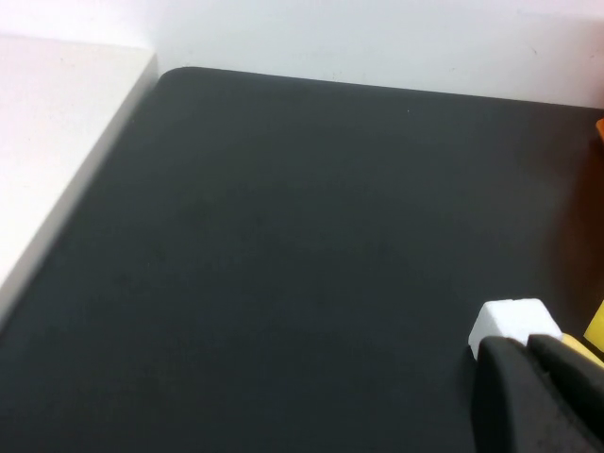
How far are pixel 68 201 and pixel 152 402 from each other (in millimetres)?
183

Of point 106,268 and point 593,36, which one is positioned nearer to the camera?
point 106,268

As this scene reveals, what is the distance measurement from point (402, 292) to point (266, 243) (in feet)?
0.30

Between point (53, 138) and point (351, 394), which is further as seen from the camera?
point (53, 138)

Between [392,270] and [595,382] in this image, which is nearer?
[595,382]

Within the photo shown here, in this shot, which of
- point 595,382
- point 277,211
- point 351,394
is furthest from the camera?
point 277,211

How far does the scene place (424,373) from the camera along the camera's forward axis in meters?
0.30

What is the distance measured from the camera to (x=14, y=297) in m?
0.33

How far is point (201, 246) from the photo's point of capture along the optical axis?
0.37 meters

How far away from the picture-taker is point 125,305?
1.073 ft

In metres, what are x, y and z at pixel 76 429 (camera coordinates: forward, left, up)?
(0.267, 0.103, -0.091)

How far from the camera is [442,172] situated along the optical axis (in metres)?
0.45

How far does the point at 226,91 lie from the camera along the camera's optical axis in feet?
1.73

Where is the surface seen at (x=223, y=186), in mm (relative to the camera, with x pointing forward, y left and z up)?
(416, 55, 35)

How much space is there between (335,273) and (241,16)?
293 mm

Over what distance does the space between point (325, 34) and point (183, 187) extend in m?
0.22

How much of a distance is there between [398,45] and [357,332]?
32.1cm

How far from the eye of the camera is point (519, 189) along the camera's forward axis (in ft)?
1.42

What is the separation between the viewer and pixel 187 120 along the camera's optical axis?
1.587 ft

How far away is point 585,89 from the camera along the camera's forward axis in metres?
0.55

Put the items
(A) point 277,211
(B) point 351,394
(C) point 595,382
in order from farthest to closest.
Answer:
(A) point 277,211, (B) point 351,394, (C) point 595,382

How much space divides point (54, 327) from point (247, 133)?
0.748ft

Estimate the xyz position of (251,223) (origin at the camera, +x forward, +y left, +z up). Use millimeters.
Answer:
(386, 32, 7)
